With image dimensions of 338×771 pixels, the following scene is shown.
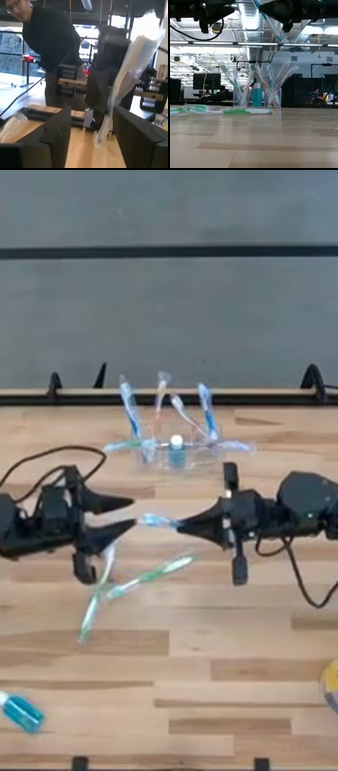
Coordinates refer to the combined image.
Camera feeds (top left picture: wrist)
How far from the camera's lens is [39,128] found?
7.1 centimetres

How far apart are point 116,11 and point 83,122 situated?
4090 mm

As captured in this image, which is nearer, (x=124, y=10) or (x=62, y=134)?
(x=62, y=134)

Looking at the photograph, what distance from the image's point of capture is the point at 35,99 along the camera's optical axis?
10.972 ft

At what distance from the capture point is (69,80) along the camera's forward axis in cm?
25.7

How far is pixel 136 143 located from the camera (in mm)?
73

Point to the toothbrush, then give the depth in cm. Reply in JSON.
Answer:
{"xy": [130, 70], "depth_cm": 12.7}

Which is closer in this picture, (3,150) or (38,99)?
(3,150)

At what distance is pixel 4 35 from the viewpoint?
181.79 inches

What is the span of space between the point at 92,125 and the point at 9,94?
11.265 feet

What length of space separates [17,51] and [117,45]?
4.99 meters

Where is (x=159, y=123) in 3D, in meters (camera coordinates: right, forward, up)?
(0.223, 0.447, -0.116)

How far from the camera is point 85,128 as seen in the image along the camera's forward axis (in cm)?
63.4

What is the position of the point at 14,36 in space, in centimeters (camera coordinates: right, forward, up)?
(-214.8, 458.2, 147.2)

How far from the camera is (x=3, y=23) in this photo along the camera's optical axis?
455.1 cm

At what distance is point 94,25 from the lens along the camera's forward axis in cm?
417.3

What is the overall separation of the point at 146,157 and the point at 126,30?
0.28m

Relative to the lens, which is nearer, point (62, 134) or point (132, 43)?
point (62, 134)
